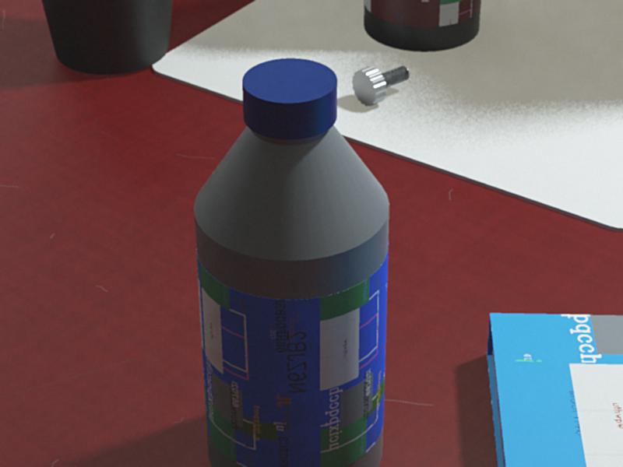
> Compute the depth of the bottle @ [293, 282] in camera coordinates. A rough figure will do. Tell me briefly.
I'd say 19 inches.
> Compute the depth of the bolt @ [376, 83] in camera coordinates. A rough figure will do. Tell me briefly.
I'd say 30 inches.
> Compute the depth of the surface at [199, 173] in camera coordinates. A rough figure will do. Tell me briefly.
I'd say 28 inches.
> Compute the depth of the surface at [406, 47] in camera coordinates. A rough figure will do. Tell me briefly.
I'd say 32 inches.
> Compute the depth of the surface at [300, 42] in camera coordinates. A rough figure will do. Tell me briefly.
I'd say 33 inches.
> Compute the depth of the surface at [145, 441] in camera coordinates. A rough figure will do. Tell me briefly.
I'd say 22 inches.
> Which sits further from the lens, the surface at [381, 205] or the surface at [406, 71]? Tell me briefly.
The surface at [406, 71], I'd say.
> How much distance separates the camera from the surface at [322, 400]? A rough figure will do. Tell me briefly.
It's about 20 inches away.
